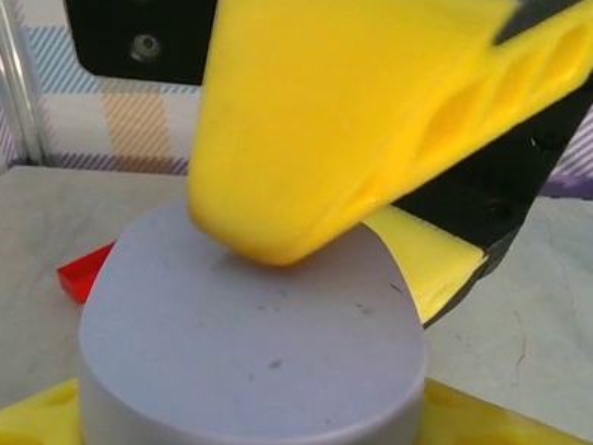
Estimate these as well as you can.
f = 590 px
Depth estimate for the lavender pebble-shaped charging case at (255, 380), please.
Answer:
about 2.3 in
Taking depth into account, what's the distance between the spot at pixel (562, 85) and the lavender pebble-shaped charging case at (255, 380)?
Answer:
about 2.3 in
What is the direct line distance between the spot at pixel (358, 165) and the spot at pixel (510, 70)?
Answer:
about 0.9 in
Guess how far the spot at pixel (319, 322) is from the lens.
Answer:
about 2.6 in
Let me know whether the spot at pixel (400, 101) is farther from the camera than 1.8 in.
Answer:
yes
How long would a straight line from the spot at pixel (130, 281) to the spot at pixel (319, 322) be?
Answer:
about 0.9 in
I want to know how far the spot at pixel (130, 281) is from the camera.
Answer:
about 2.7 in
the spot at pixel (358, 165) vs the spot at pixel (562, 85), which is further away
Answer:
the spot at pixel (562, 85)
